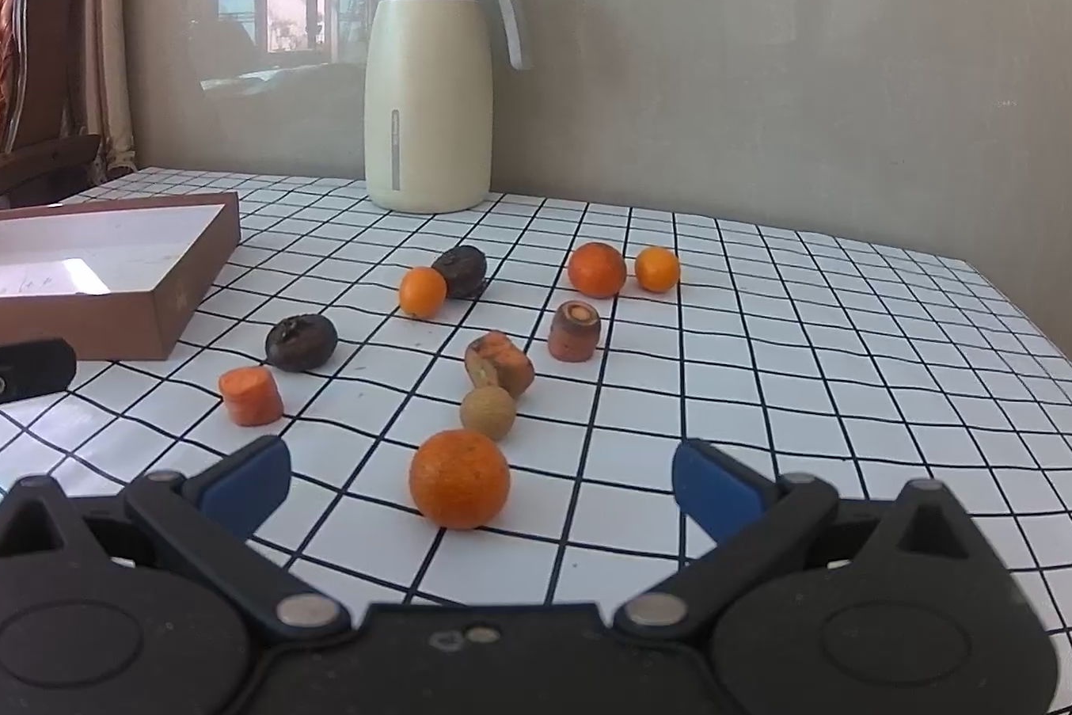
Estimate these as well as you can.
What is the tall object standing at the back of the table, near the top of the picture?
A cream-coloured jug

In this picture, how far from the camera is the small orange at column 421, row 292?
roughly 14.8 inches

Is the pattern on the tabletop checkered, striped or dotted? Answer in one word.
Checkered

Edge to edge, how wide is the small orange at column 421, row 292?
roughly 1.2 inches

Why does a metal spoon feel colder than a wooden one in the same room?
Metal conducts heat away from your hand faster than wood does.

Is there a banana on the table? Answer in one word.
No

